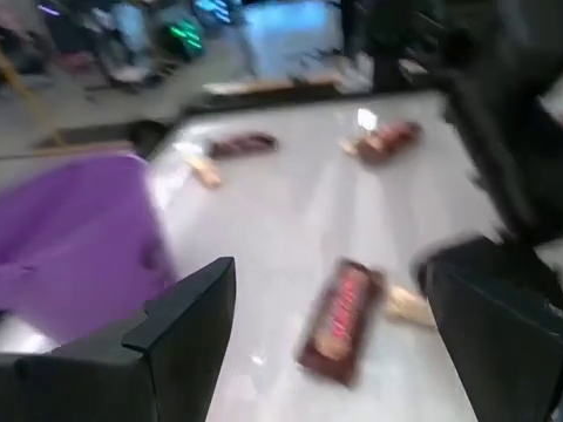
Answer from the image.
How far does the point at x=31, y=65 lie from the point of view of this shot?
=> 191.7 inches
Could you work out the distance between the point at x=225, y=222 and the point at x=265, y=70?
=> 134.5 inches
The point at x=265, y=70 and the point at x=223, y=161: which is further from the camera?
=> the point at x=265, y=70
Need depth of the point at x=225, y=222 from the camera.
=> 16.5 inches
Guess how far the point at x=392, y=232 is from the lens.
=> 13.8 inches
